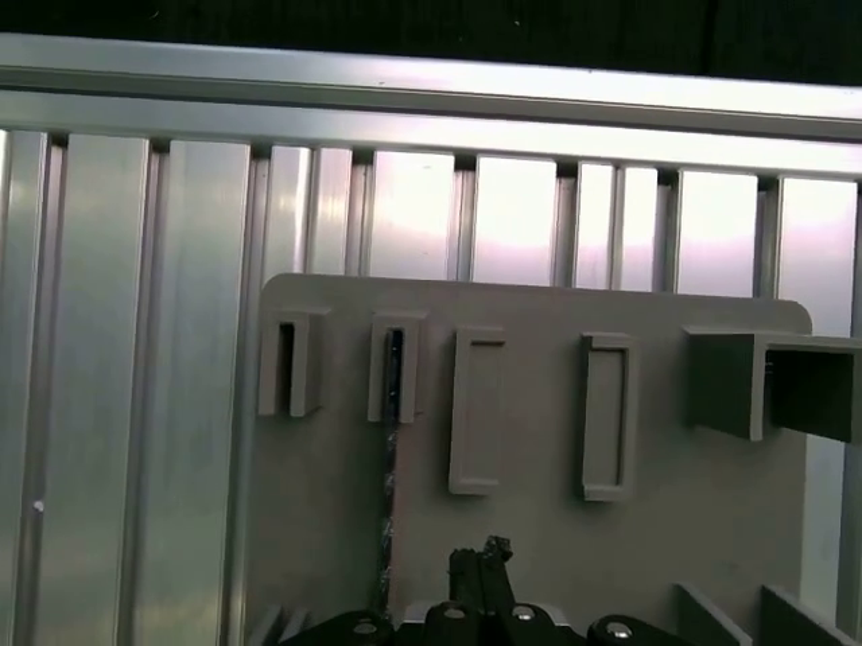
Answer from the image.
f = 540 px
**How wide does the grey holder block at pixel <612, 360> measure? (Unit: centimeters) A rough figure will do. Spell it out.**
two centimetres

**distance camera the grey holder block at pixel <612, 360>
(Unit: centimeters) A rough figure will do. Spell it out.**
nineteen centimetres

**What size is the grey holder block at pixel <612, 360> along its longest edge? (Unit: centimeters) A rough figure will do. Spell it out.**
six centimetres

